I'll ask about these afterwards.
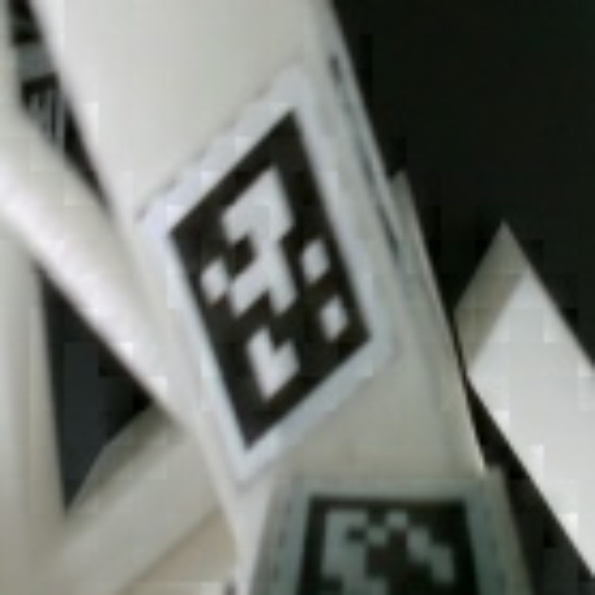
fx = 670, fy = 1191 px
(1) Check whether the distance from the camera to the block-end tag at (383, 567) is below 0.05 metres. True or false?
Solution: false
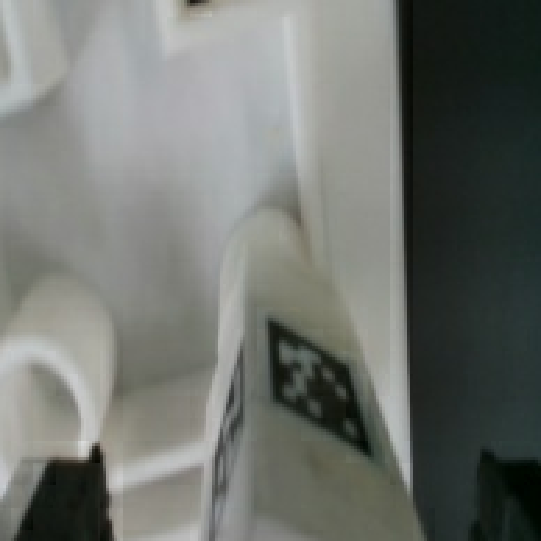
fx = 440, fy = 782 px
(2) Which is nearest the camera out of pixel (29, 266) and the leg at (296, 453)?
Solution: the leg at (296, 453)
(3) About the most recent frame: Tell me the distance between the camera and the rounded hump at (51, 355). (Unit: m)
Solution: 0.121 metres
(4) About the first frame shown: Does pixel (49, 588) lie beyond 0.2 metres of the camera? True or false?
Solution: false
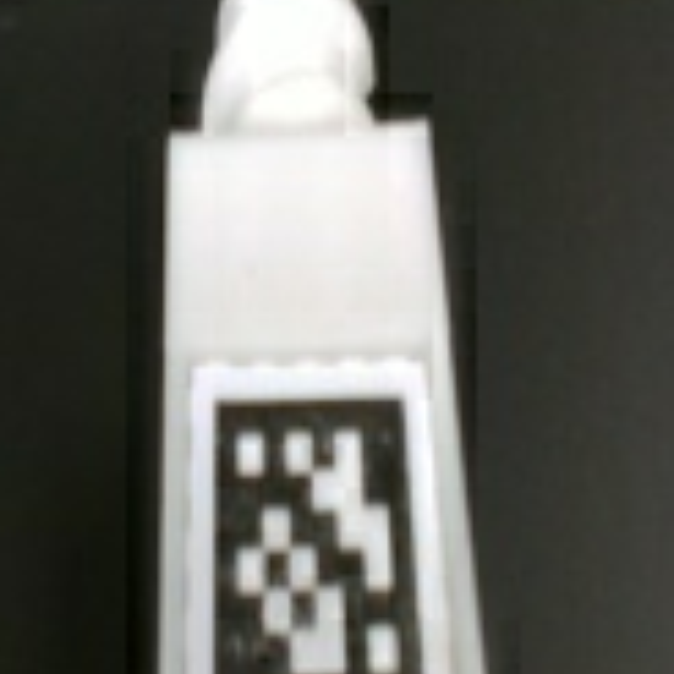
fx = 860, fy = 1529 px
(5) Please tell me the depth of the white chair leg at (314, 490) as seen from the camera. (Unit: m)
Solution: 0.074 metres
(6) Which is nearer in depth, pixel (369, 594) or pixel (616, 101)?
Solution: pixel (369, 594)
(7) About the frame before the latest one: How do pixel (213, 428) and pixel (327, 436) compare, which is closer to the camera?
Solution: pixel (327, 436)
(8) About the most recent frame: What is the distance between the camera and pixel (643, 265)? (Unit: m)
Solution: 0.139 metres
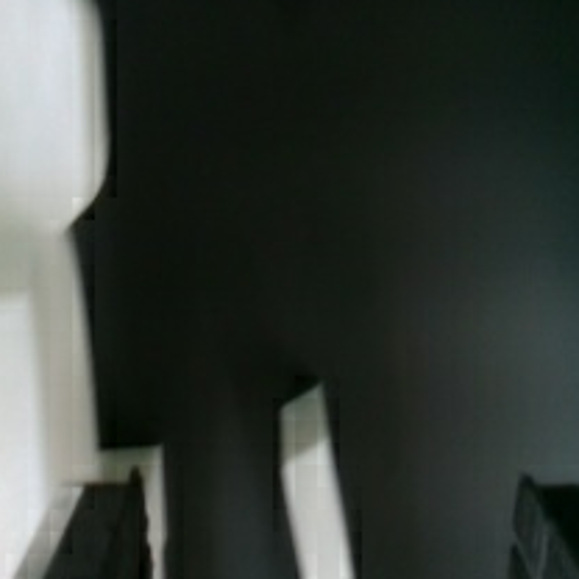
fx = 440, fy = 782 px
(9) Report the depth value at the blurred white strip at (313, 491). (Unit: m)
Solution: 0.197 metres
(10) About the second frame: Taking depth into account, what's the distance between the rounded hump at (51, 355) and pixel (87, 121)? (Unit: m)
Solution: 0.041 metres
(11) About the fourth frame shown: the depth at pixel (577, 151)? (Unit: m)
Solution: 0.208 metres
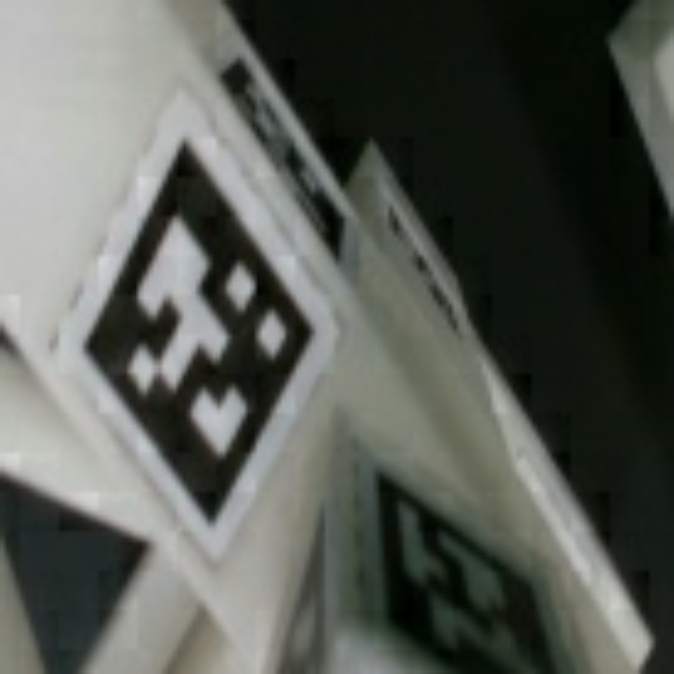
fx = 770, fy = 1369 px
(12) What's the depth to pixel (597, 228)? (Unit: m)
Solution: 0.193 metres
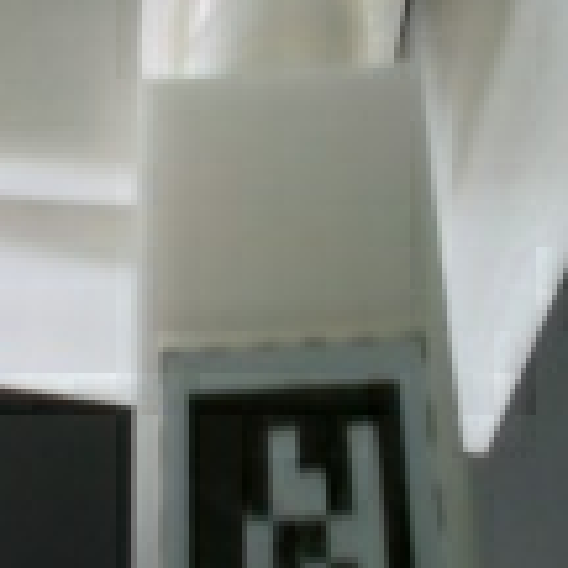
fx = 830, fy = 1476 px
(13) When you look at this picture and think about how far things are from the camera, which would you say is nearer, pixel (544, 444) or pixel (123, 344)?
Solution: pixel (123, 344)
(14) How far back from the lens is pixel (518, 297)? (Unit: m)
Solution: 0.135 metres
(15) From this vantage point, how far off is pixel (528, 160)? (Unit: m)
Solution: 0.121 metres
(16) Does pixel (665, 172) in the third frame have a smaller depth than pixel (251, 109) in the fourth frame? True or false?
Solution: true
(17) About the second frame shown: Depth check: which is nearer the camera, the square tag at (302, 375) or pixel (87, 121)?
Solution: the square tag at (302, 375)
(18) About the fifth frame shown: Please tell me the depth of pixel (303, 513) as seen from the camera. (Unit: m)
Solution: 0.098 metres
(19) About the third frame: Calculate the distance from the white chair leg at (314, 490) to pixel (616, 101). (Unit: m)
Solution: 0.094 metres
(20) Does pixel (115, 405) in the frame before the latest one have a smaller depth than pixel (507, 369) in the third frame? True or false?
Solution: true
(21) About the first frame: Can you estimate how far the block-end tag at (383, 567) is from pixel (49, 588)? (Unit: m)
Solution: 0.061 metres
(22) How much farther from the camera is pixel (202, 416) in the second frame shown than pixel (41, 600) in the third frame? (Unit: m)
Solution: 0.028 metres
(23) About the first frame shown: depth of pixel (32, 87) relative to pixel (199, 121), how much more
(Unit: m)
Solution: 0.105 metres
